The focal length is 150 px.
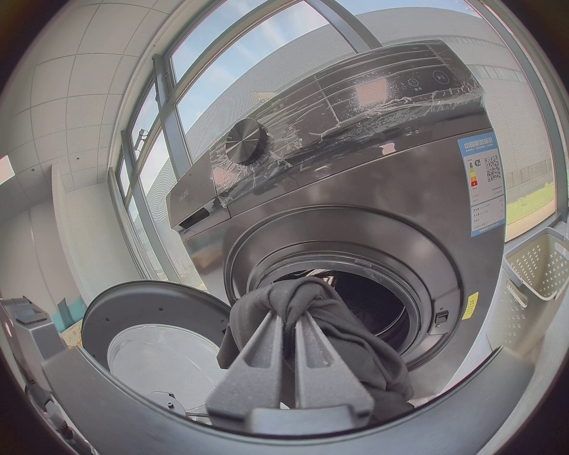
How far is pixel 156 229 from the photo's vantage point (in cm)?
190.8

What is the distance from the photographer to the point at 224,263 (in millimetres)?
289

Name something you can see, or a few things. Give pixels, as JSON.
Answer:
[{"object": "dark grey garment", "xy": [350, 350]}]

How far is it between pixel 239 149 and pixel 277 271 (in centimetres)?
18.6

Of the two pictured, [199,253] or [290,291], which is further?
[199,253]

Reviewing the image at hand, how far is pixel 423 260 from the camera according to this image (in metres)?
0.147

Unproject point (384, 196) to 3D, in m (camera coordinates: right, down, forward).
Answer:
(0.105, -0.032, 0.143)

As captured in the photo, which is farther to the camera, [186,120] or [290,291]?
[186,120]

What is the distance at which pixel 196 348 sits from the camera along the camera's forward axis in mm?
246

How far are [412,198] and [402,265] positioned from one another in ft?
0.280

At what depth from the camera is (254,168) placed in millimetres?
184

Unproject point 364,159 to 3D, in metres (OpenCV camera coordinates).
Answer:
(0.081, -0.068, 0.138)

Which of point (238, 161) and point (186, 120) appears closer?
point (238, 161)

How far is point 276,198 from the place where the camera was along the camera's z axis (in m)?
0.194

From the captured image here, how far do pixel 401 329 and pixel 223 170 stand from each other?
17.13 inches

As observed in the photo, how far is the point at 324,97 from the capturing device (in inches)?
5.17

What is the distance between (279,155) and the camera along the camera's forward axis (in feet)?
0.545

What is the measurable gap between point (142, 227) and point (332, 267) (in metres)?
2.895
